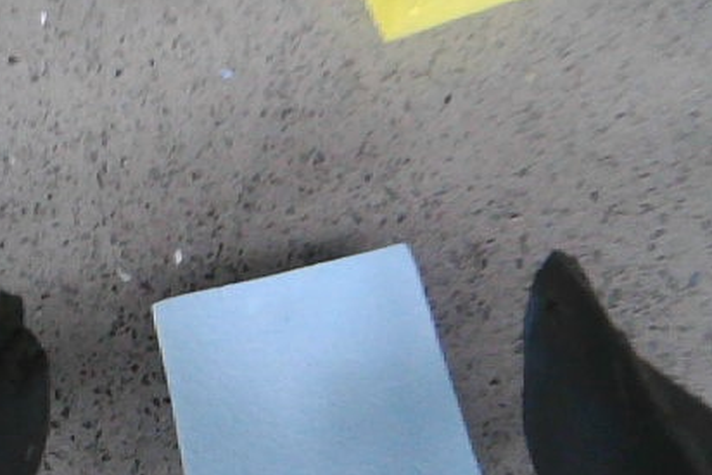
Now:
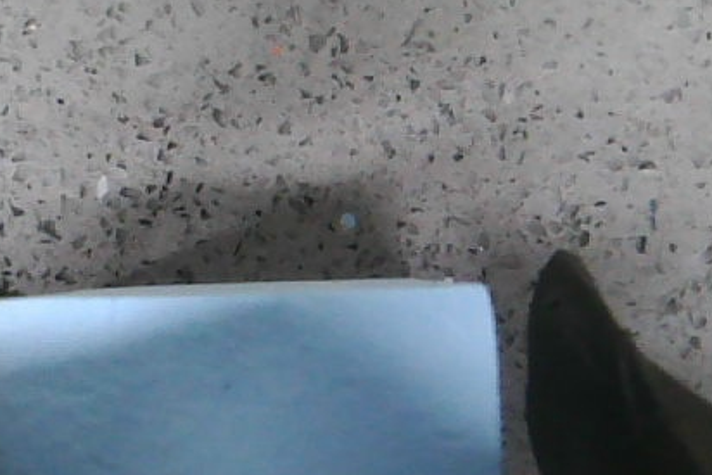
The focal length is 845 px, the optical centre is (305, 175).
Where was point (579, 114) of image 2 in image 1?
[469, 188]
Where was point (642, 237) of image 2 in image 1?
[518, 259]
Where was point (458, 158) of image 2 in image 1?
[400, 220]
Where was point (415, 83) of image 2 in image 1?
[368, 177]
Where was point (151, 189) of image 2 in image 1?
[210, 255]
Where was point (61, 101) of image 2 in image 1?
[147, 205]
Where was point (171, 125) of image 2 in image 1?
[219, 214]
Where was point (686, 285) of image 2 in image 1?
hidden
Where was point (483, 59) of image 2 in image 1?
[407, 159]
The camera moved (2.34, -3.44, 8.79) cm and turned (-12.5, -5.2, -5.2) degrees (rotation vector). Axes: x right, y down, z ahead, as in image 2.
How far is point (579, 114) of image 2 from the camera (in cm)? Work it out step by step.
Same point in image 1: (469, 188)
Lens distortion: small
Without the rotation = (469, 188) rotated by (12.5, 5.2, 5.2) degrees = (561, 19)
Shift in y = 19 - 114 = -95 px
Pixels from centre = 19 - 175 = -156 px
Depth = (focal length * move down - pixels from centre * move ahead) / shift = (845 * (-3.44) - (-156) * 8.79) / (-95) = (-2906.8 - (-1371.24)) / (-95) = -1535.56 / (-95) = 16.2 cm
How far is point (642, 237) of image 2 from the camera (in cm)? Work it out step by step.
Same point in image 1: (518, 259)
Lens distortion: small
Without the rotation = (518, 259) rotated by (12.5, 5.2, 5.2) degrees = (601, 97)
Shift in y = 97 - 237 = -140 px
Pixels from centre = 97 - 175 = -78 px
Depth = (focal length * move down - pixels from centre * move ahead) / shift = (845 * (-3.44) - (-78) * 8.79) / (-140) = (-2906.8 - (-685.62)) / (-140) = -2221.18 / (-140) = 15.9 cm
